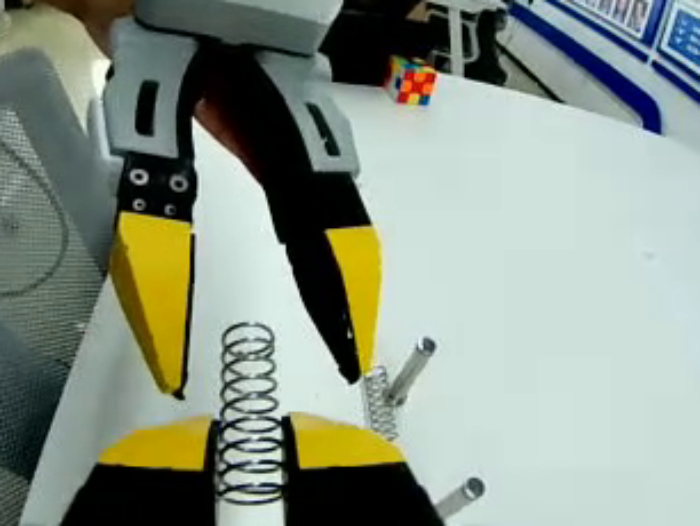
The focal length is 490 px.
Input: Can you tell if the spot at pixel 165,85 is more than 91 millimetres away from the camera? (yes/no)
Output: yes
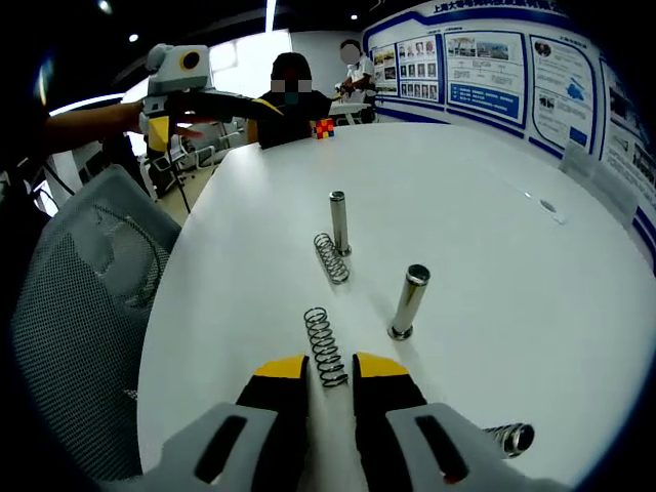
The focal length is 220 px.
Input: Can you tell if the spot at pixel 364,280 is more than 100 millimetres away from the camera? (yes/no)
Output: yes
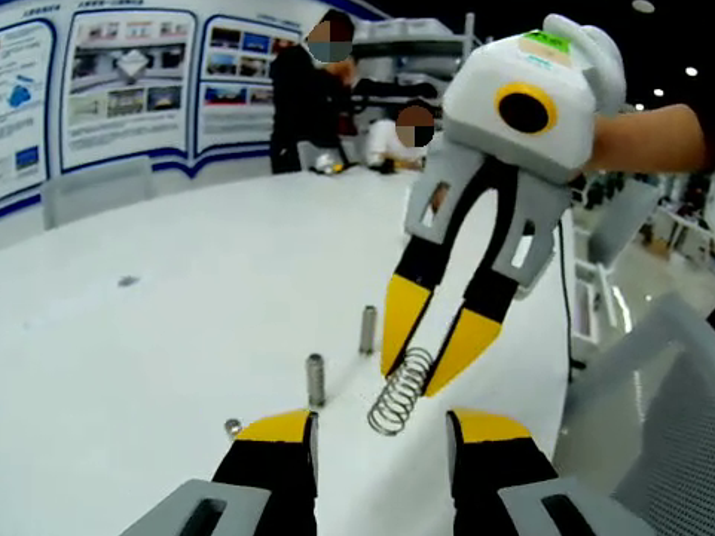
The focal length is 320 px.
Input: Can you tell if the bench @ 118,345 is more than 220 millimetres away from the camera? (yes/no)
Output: yes
